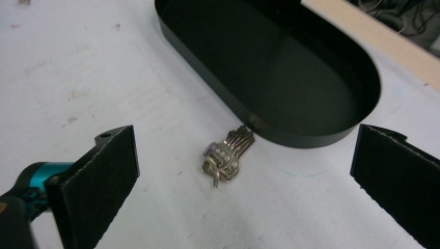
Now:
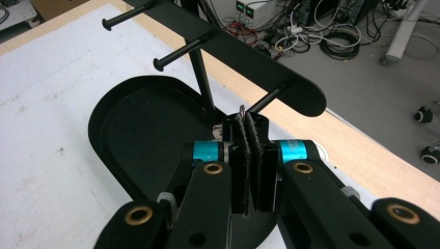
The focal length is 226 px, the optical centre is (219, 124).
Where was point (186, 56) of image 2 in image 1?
out of view
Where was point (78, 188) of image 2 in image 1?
[136, 61]
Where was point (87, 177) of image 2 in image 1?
[146, 53]
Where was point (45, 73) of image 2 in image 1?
out of view
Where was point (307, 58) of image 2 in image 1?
hidden
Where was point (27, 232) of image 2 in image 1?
[80, 91]
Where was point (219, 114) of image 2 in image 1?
[301, 13]
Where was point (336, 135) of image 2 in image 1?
[421, 62]
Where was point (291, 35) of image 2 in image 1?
hidden
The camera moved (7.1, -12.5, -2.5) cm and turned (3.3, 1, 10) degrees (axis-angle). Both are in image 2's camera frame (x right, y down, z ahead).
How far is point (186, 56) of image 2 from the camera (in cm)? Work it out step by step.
In image 1: out of view, so can't triangulate
Depth by eye ≈ 40.2 cm
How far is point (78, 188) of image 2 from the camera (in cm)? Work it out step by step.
In image 1: (136, 61)
Lens distortion: small
Without the rotation = (136, 61) rotated by (-3.3, -1, -10) degrees = (124, 90)
Parallax in y = 90 − 188 = -98 px
Pixels from centre = 90 − 124 = -34 px
Depth = (focal length × move down − pixels from centre × move ahead) / parallax = (226 × (-12.5) − (-34) × (-2.5)) / (-98) = (-2825 − 85) / (-98) = -2910 / (-98) = 29.7 cm
